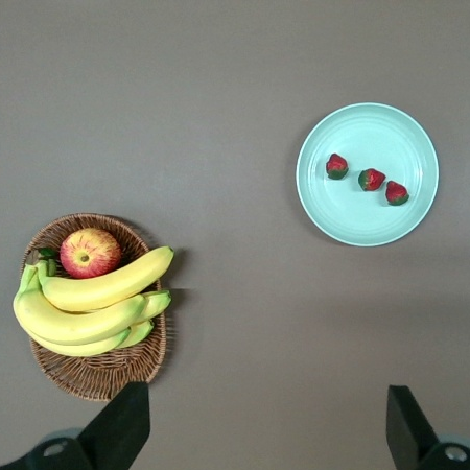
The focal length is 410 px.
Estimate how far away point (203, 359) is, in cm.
62.1
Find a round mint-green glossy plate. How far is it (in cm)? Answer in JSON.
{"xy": [376, 136], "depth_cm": 57.8}
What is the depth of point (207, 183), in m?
0.593
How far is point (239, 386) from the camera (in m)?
0.625
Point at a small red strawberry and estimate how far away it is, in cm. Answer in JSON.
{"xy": [397, 192], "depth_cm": 56.3}
